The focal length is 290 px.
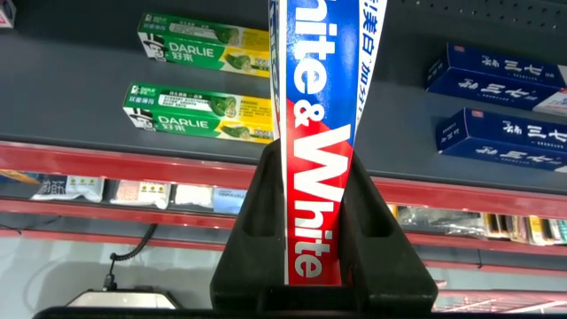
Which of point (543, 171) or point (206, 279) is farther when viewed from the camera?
point (206, 279)

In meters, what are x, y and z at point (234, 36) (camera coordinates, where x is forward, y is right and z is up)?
(0.347, -0.058, 0.154)

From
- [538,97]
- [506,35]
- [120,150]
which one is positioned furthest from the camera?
[506,35]

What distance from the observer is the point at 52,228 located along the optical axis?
104.4 cm

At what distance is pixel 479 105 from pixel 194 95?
40.0 cm

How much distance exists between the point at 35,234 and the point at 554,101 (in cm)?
148.0

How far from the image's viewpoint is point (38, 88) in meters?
0.34

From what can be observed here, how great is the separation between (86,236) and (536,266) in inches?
72.76

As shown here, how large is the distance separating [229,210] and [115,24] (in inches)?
18.39

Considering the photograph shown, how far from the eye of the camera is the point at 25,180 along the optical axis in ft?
2.22

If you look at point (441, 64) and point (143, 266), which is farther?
point (143, 266)

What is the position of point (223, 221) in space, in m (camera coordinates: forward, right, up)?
(0.742, -0.151, -0.149)

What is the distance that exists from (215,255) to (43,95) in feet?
3.03

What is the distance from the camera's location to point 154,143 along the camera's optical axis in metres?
0.34

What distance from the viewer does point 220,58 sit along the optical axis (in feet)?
1.18

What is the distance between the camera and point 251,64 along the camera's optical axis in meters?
0.36

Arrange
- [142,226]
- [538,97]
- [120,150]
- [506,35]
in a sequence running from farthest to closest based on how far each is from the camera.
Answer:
1. [142,226]
2. [506,35]
3. [538,97]
4. [120,150]

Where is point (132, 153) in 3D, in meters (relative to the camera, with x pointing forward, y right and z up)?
(0.327, -0.171, 0.011)

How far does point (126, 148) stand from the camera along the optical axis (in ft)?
1.07

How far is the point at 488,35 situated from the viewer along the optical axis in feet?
1.55

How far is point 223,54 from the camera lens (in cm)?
35.2

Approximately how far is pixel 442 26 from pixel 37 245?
1442mm

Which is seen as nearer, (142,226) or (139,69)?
(139,69)
